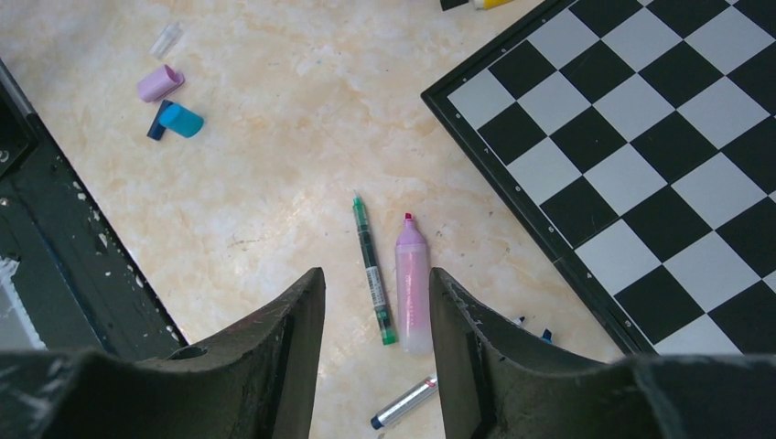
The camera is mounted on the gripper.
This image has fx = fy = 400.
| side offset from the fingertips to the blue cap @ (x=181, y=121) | left: 188mm |
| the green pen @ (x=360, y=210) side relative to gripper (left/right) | left |
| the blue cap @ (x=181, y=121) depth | 367mm |
